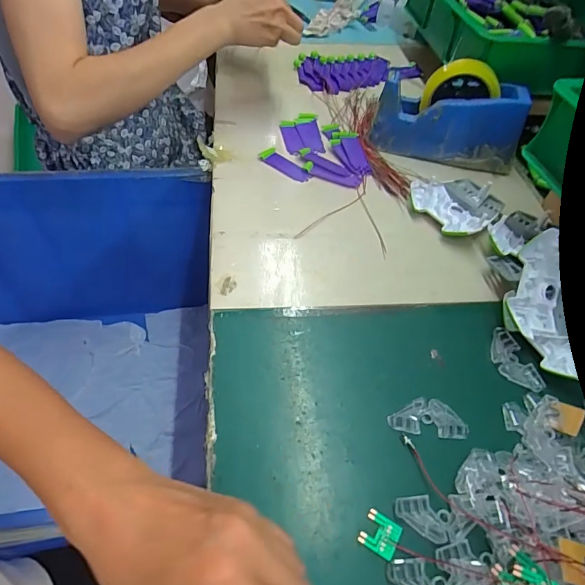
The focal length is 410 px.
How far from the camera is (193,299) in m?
0.848

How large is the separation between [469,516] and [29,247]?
2.419ft

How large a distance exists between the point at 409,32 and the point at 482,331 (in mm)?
736

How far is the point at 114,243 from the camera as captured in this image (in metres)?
0.717

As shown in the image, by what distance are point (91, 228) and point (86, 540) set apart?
0.577 metres

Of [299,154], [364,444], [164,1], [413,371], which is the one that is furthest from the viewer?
[164,1]

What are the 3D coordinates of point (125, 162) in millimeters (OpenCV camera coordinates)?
(-282, -220, 693)

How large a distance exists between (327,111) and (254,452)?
1.749ft

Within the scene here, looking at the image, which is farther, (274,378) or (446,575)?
(274,378)

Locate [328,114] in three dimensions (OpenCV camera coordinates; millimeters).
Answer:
(56, -281, 646)

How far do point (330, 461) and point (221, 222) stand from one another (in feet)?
0.955

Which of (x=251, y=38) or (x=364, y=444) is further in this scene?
(x=251, y=38)

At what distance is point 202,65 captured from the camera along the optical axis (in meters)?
0.900

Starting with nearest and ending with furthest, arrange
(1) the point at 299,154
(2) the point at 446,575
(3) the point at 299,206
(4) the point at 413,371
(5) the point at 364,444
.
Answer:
(2) the point at 446,575
(5) the point at 364,444
(4) the point at 413,371
(3) the point at 299,206
(1) the point at 299,154

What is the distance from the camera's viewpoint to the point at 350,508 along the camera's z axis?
306mm

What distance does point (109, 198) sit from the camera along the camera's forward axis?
25.18 inches

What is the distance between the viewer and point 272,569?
0.206 metres

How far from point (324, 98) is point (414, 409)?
53.5 cm

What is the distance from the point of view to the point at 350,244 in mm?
480

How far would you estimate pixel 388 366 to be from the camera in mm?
387

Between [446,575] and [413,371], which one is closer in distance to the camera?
[446,575]

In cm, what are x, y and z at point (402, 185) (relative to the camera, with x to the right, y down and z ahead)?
(14.7, -14.3, 54.7)

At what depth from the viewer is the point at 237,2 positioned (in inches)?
20.77
